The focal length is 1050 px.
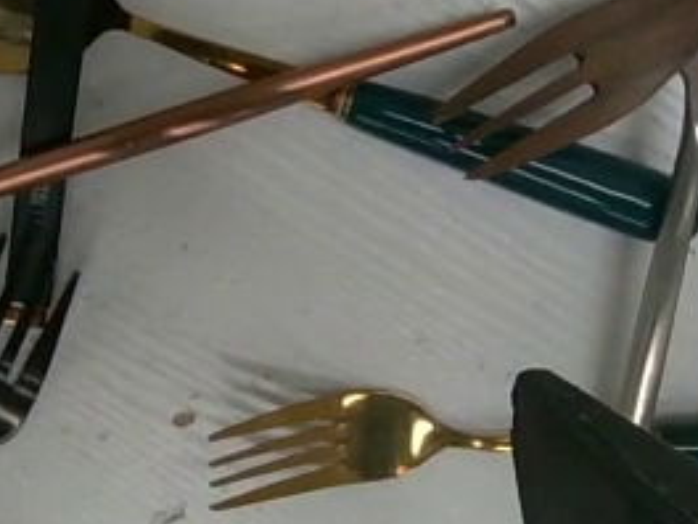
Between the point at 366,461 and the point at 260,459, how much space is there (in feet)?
0.085

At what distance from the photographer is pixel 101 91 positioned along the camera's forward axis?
0.229 m

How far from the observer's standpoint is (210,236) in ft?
0.787

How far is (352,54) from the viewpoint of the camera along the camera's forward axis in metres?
0.226

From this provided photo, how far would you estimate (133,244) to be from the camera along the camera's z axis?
239 millimetres

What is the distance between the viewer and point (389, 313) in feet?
0.814

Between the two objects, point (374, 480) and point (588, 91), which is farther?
point (374, 480)

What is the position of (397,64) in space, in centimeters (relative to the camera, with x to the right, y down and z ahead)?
(1.0, -4.2, 22.6)

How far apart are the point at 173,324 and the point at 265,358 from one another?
23mm

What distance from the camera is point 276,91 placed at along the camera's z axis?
0.223m

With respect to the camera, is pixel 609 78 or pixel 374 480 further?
pixel 374 480

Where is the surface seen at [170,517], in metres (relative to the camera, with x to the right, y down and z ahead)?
(-0.045, 0.064, 0.259)

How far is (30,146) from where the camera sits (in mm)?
221

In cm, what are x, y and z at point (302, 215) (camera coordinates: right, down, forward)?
(-1.1, -1.1, 24.0)

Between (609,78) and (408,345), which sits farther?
(408,345)

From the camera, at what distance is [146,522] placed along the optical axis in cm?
25.9

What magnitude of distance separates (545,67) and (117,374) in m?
0.121

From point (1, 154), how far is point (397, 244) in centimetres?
9.2

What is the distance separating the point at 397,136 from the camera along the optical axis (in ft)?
0.757

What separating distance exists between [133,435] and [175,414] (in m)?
0.012

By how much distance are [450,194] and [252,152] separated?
4.6 cm
